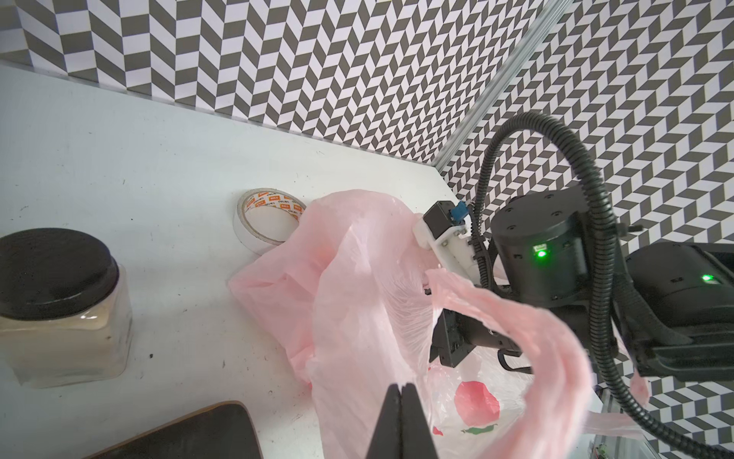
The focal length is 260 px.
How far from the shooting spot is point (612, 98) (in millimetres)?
540

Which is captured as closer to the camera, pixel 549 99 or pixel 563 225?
pixel 563 225

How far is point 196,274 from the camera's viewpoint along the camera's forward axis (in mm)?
256

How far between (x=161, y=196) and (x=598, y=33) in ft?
2.716

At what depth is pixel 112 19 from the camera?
0.968 feet

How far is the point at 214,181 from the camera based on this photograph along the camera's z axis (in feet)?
1.079

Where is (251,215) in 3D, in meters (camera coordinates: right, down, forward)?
(-0.179, -0.038, 0.329)

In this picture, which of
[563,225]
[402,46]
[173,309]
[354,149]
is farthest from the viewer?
[354,149]

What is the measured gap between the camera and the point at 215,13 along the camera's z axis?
0.331 m

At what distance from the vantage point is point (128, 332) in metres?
0.183

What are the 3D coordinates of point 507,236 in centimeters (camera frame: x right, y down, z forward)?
(7.9, -0.7, 17.4)

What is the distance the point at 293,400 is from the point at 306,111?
45.5 cm

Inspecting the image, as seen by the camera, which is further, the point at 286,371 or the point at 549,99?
the point at 549,99

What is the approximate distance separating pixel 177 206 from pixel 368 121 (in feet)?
1.351

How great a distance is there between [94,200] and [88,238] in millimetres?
166

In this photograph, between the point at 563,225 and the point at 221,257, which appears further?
the point at 221,257

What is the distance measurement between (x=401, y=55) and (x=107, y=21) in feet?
1.363

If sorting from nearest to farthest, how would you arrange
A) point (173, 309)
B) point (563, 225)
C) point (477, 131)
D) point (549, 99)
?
1. point (563, 225)
2. point (173, 309)
3. point (549, 99)
4. point (477, 131)

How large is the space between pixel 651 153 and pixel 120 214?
0.841 meters

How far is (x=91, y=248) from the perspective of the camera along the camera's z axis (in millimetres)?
136

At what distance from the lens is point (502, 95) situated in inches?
26.95

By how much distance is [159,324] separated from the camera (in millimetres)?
218

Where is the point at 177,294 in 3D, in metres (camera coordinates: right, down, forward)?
(-0.198, 0.041, 0.237)
